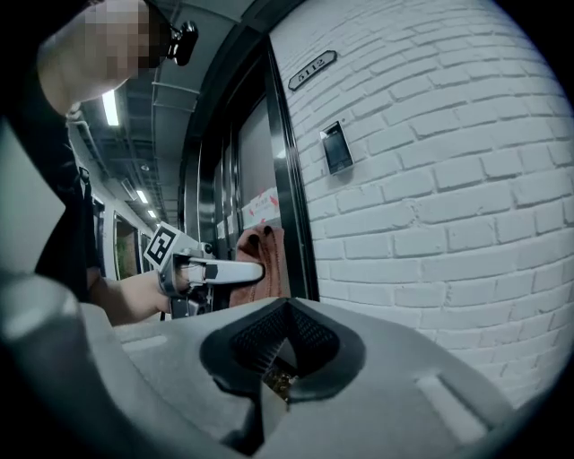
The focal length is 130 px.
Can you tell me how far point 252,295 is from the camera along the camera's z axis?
16.7cm

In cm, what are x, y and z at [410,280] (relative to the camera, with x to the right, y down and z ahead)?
(28.3, 12.0, 23.9)

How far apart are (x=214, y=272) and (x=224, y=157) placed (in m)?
1.631

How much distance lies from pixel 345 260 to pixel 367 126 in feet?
1.240

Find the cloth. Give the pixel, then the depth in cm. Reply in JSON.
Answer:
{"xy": [262, 255], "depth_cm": 18.2}

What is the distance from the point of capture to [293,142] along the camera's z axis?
0.464 meters

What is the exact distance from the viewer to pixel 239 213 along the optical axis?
47.70 inches

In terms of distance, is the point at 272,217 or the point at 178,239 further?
the point at 272,217

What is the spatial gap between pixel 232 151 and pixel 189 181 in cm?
131.4

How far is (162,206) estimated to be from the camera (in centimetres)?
348.1

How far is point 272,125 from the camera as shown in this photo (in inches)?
19.89

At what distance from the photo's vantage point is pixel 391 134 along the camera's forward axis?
0.247m

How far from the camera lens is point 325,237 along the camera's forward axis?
1.334 feet

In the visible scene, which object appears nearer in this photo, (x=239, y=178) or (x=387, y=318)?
(x=387, y=318)

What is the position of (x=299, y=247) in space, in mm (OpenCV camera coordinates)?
(36, 62, 429)

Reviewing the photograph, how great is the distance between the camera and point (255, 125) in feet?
3.379

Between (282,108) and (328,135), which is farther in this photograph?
(282,108)

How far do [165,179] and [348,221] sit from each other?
155.09 inches
